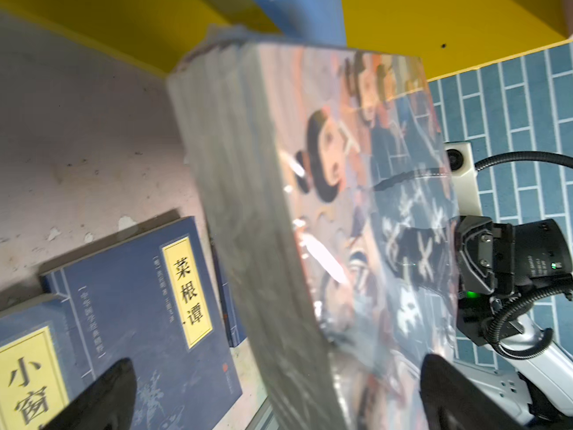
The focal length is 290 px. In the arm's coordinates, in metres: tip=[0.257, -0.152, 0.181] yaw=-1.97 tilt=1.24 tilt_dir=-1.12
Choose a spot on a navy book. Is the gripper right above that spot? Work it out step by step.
Navy book: at (137, 293)
Where the gripper would land: (19, 345)
Gap right in the picture ≈ 0.074 m
Gap up in the picture ≈ 0.028 m
Picture right, in the arm's axes = (cos(yaw), sin(yaw)) = (cos(-1.97), sin(-1.97)) = (-0.389, -0.921)
Picture up, in the arm's axes = (-sin(yaw), cos(yaw)) = (0.921, -0.389)
Move = gap right · picture right + gap up · picture up = 0.074 · (-0.389, -0.921) + 0.028 · (0.921, -0.389) = (-0.003, -0.079) m
Target = tip + move = (0.257, -0.152) + (-0.003, -0.079) = (0.254, -0.231) m
Length of the move = √((-0.003)² + (-0.079)²) = 0.079 m
Lined up (within 0.02 m)? 0.079 ≥ 0.02, so no
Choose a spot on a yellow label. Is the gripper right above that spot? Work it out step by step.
Yellow label: at (21, 370)
Where the gripper would land: (19, 345)
Gap right in the picture ≈ 0.005 m
Gap up in the picture ≈ -0.012 m
Picture right, in the arm's axes = (cos(yaw), sin(yaw)) = (cos(-1.97), sin(-1.97)) = (-0.389, -0.921)
Picture up, in the arm's axes = (-sin(yaw), cos(yaw)) = (0.921, -0.389)
Move = gap right · picture right + gap up · picture up = 0.005 · (-0.389, -0.921) + (-0.012) · (0.921, -0.389) = (-0.013, 0.000) m
Target = tip + move = (0.257, -0.152) + (-0.013, 0.000) = (0.244, -0.152) m
Length of the move = √((-0.013)² + 0.000²) = 0.013 m
Lined up (within 0.02 m)? 0.013 < 0.02, so yes
